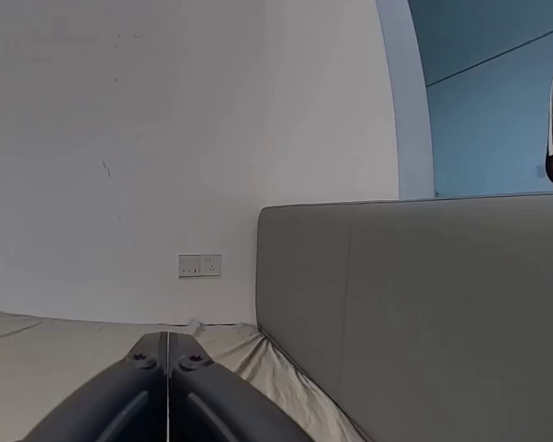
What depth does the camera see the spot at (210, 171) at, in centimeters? Estimated at 144 cm.
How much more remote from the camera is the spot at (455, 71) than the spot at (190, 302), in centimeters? Close to 371 cm.
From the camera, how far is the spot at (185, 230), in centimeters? I'd say 141 cm.
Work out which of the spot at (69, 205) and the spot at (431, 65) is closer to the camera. The spot at (69, 205) is nearer.
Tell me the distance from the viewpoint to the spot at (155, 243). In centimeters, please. Looks like 136 cm.
